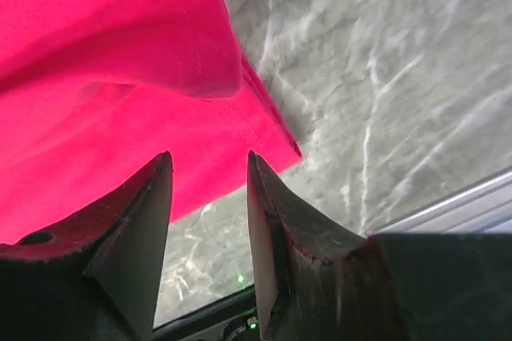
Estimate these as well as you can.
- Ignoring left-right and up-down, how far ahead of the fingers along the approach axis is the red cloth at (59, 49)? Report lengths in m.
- 0.036m
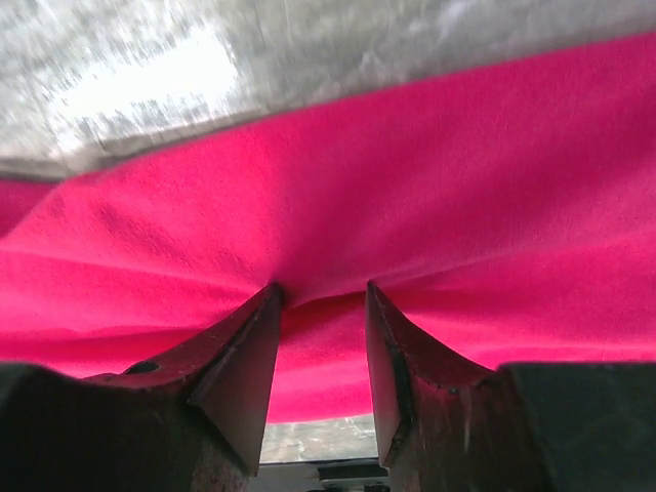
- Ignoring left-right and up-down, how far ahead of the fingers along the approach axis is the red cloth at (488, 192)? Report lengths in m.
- 0.008m
